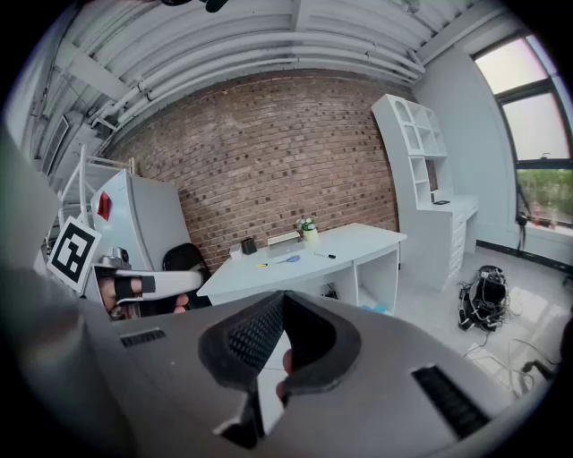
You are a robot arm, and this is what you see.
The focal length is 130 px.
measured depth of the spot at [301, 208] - 118.7cm
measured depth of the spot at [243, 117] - 101.9cm
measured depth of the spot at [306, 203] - 118.4cm
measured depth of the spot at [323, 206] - 120.0cm
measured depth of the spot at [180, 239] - 90.9cm
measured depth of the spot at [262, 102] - 100.9cm
